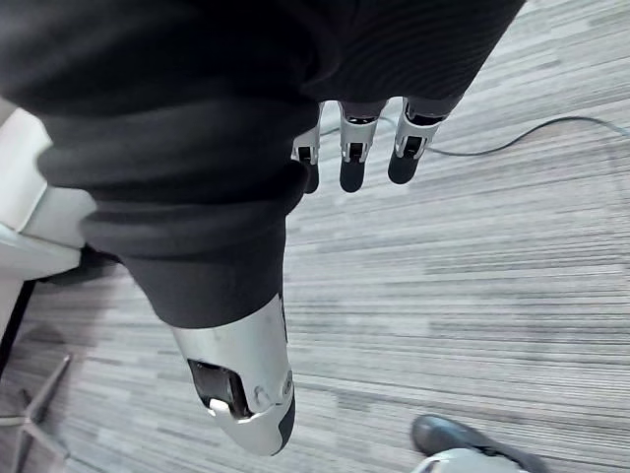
1. The surface at (137,193) and the surface at (399,404): which is further from the camera? Return JSON.
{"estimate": "surface at (399,404)"}
2. Is the surface at (598,45) farther from the camera than the surface at (234,347), or is it the other way around? Return JSON.
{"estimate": "surface at (598,45)"}
3. Is the surface at (582,178) more than 100 cm from where the picture was taken? Return JSON.
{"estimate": false}
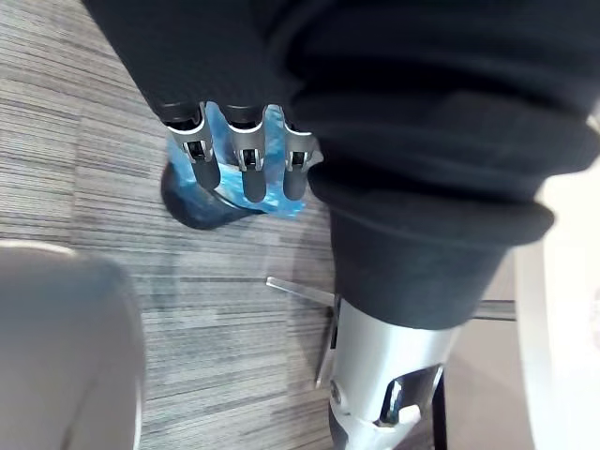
4. The surface at (158,77) and the surface at (50,175): which is further from the camera? Return JSON.
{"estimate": "surface at (50,175)"}
5. Is the surface at (382,27) farther from the camera than the surface at (94,214), or is it the other way around? Return JSON.
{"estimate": "surface at (94,214)"}
6. Is the surface at (166,334) more than 20 cm from where the picture was taken? Return JSON.
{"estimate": true}
